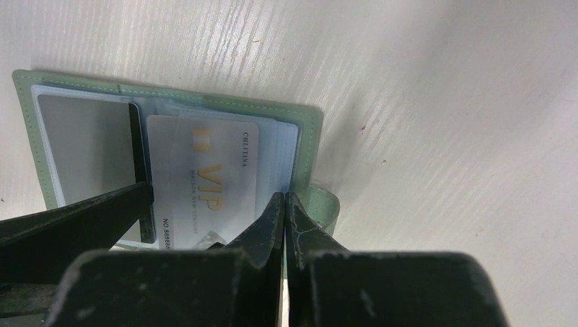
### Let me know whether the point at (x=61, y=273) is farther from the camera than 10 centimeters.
yes

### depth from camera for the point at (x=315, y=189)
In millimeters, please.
156

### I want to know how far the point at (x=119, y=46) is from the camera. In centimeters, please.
14.5

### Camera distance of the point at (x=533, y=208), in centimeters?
14.8

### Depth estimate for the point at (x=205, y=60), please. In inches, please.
5.6

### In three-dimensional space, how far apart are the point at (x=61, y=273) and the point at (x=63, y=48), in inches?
4.3

